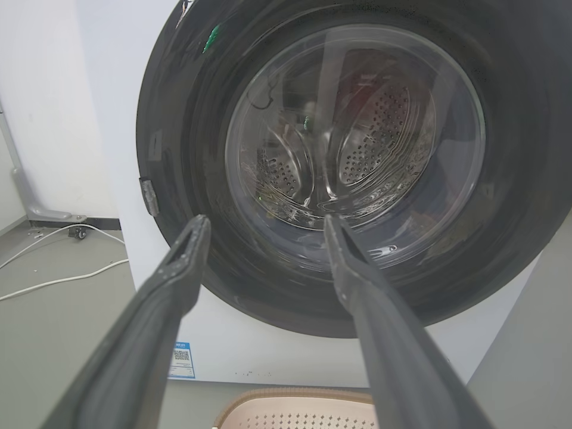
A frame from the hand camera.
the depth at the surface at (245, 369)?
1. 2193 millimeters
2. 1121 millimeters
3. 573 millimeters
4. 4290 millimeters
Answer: 3.
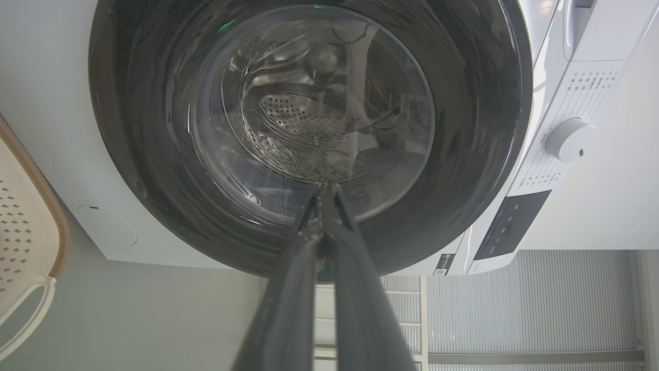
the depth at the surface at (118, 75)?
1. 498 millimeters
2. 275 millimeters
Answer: 2.
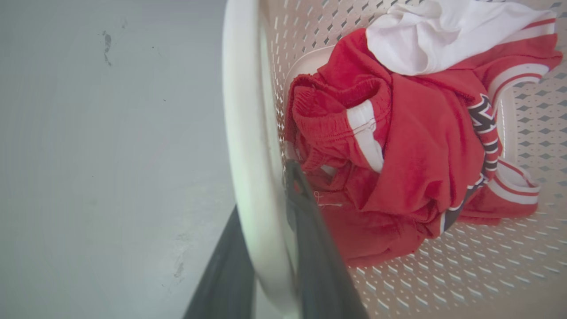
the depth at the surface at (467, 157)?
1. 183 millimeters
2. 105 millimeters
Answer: 1.
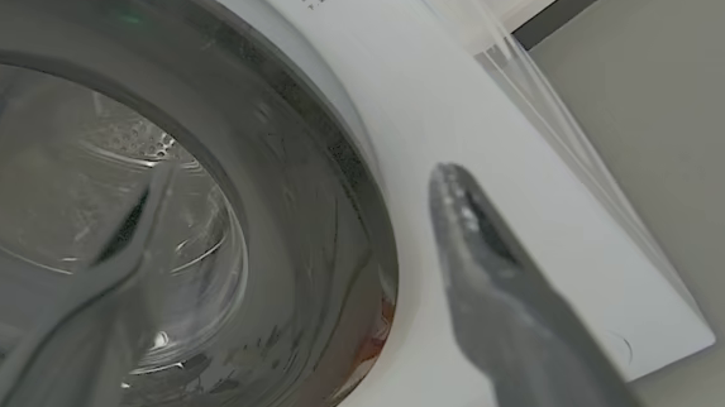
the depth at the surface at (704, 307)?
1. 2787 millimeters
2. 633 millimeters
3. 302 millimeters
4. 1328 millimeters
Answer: 2.
